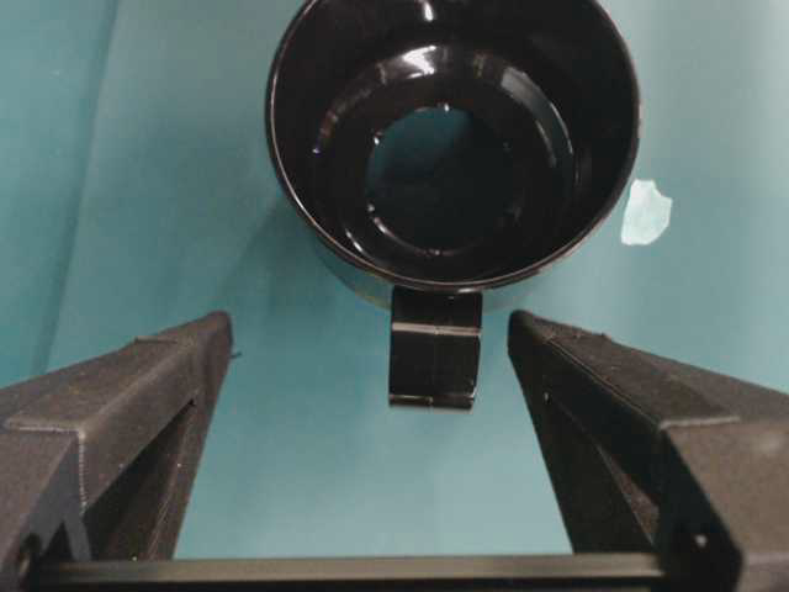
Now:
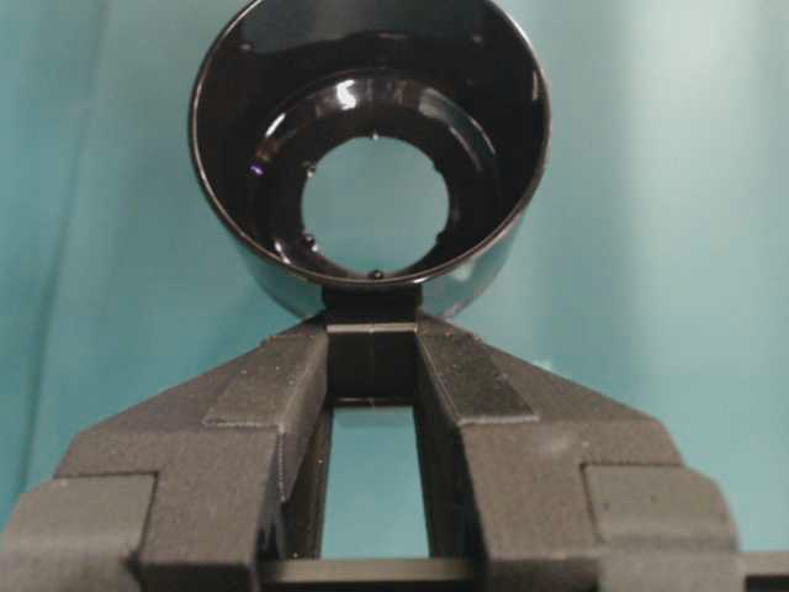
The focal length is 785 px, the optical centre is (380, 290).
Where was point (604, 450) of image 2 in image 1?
on the gripper
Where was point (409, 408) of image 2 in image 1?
moved
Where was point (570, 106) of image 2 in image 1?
out of view
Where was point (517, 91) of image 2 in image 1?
moved
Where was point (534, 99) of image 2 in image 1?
moved
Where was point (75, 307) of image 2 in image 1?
[133, 69]
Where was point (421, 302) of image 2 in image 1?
moved
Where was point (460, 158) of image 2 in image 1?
moved
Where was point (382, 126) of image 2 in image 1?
moved
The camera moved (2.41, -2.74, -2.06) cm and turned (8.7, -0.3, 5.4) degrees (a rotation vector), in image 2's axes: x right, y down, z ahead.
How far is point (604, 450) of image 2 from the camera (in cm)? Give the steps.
Same point in image 1: it moves with the camera, so can't triangulate
Depth by eye ≈ 9.0 cm
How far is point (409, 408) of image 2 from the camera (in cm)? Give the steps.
Same point in image 1: it moved, so can't triangulate
Depth by eye ≈ 14.1 cm
